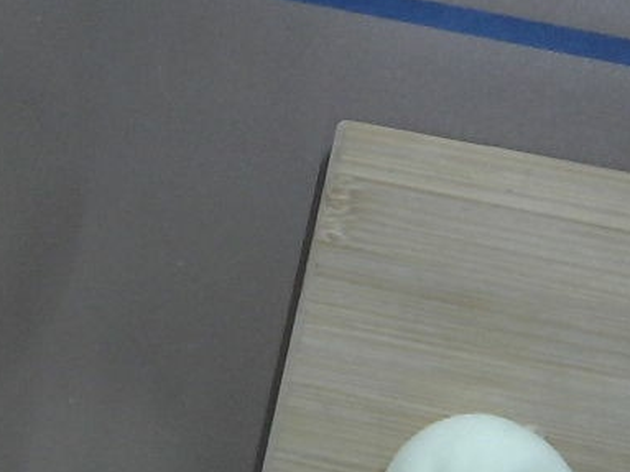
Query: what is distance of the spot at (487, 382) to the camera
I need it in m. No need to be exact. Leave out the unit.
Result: 0.23
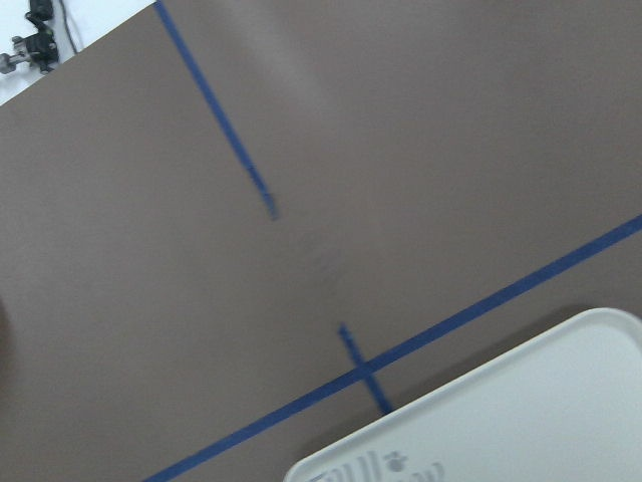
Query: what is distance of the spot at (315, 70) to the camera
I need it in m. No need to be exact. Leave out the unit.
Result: 0.41
